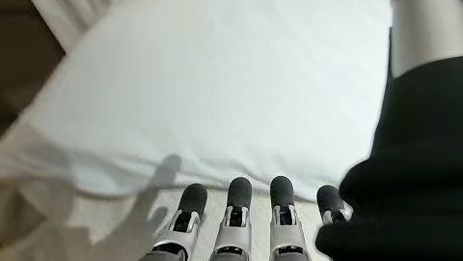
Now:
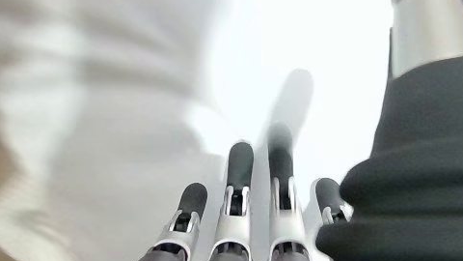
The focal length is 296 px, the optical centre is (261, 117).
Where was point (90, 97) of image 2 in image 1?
[198, 138]
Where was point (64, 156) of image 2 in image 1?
[179, 166]
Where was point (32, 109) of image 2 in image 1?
[170, 139]
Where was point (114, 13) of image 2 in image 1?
[218, 100]
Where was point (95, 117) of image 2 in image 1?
[199, 148]
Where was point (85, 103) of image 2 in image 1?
[195, 141]
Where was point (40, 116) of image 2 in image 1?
[173, 144]
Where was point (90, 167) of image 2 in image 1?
[191, 174]
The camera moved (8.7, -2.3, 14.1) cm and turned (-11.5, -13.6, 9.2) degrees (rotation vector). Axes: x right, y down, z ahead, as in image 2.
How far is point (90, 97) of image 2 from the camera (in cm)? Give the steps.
In image 1: (198, 138)
Lens distortion: small
Corrected for the turn = (198, 138) rotated by (11.5, 13.6, -9.2) degrees = (268, 83)
Shift in x = 268 - 90 = 178 px
Pixels from centre = 268 - 261 = 7 px
Depth = (focal length · move right - pixels from centre · move ahead) / shift = (296 · 8.7 - 7 · 14.1) / 178 = (2575.2 - 98.7) / 178 = 2476.5 / 178 = 13.9 cm
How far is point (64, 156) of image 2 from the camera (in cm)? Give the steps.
In image 1: (179, 166)
Lens distortion: small
Corrected for the turn = (179, 166) rotated by (11.5, 13.6, -9.2) degrees = (256, 112)
Shift in x = 256 - 64 = 192 px
Pixels from centre = 256 - 261 = -5 px
Depth = (focal length · move right - pixels from centre · move ahead) / shift = (296 · 8.7 - (-5) · 14.1) / 192 = (2575.2 - (-70.5)) / 192 = 2645.7 / 192 = 13.8 cm
